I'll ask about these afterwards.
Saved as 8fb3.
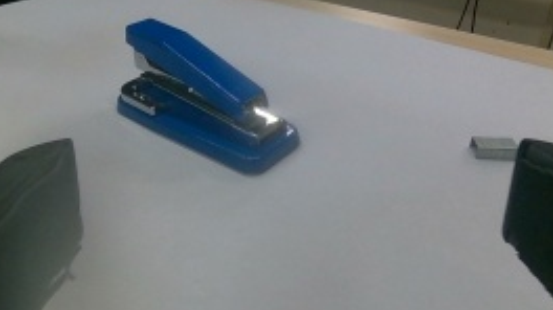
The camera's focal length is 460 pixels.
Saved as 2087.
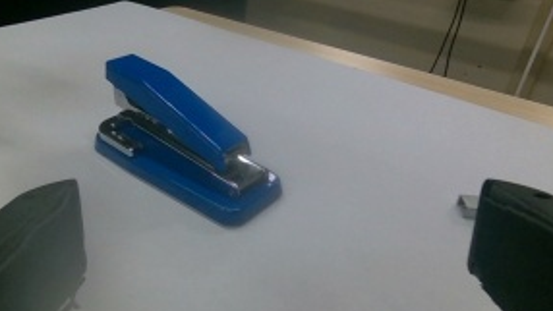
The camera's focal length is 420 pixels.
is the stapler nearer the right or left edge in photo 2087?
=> left
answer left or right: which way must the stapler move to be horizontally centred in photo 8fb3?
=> right
